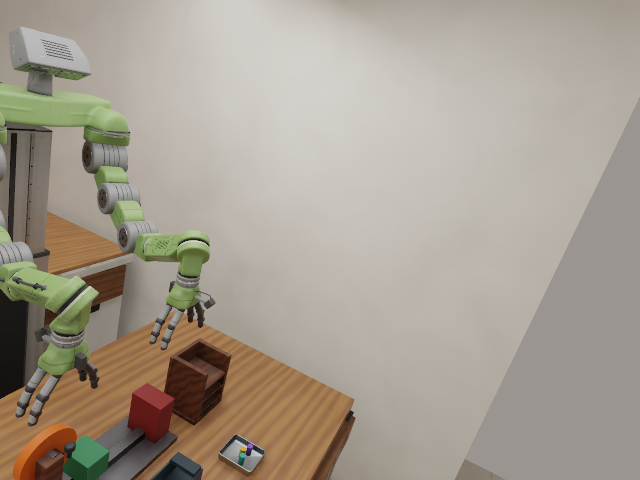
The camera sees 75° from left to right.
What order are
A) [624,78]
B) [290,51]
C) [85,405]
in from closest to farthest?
[85,405] → [624,78] → [290,51]

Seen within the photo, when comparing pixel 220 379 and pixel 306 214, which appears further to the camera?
pixel 306 214

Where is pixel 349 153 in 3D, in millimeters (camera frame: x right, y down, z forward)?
(124, -364, 1753)

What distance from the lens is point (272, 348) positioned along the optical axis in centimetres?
209.8

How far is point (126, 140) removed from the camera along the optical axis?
4.542 ft

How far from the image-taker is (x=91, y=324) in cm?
216.1

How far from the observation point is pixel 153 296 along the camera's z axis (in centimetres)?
233.3

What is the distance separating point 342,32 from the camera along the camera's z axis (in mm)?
1666

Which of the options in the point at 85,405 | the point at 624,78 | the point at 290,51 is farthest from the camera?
the point at 290,51

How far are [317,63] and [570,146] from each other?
1010mm

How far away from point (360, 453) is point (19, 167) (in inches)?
72.66

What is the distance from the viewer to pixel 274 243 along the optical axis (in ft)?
6.477

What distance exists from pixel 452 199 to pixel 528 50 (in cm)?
57.0

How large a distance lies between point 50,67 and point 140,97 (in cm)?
105.1

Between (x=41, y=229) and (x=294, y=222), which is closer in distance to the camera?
(x=41, y=229)

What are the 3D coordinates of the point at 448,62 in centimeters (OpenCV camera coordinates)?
(47.6, -65.8, 154.5)

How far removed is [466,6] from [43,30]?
217.7 centimetres

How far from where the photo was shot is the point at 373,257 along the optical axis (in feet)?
5.916

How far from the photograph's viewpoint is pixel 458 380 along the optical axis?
69.64 inches

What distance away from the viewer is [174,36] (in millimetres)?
1957

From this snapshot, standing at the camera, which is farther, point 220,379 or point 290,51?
point 290,51

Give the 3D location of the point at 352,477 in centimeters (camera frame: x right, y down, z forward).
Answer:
(16.1, 117.9, 207.0)

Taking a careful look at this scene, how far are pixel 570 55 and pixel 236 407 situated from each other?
161.9 centimetres
